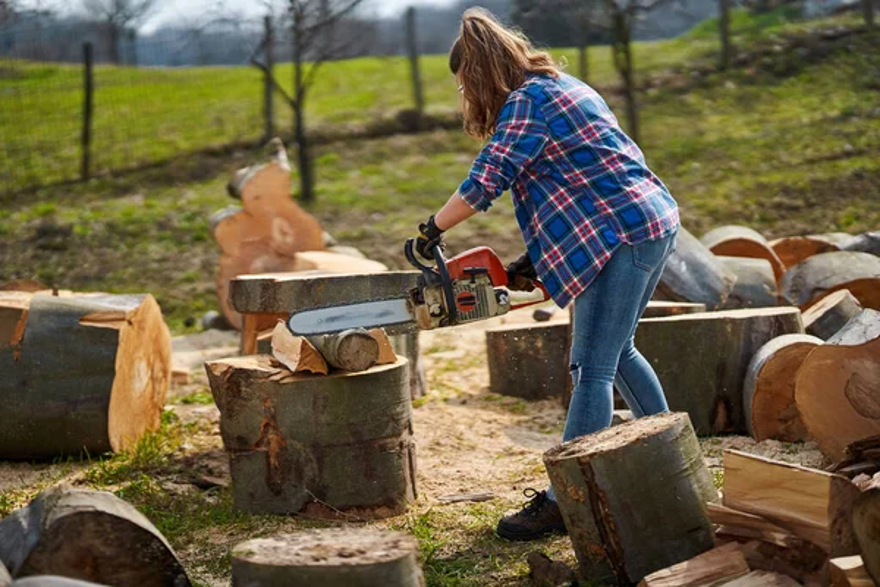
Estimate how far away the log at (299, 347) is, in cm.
428.1
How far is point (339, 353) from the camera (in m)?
4.238
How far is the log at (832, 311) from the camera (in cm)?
589.1
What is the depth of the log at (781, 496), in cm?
322.9
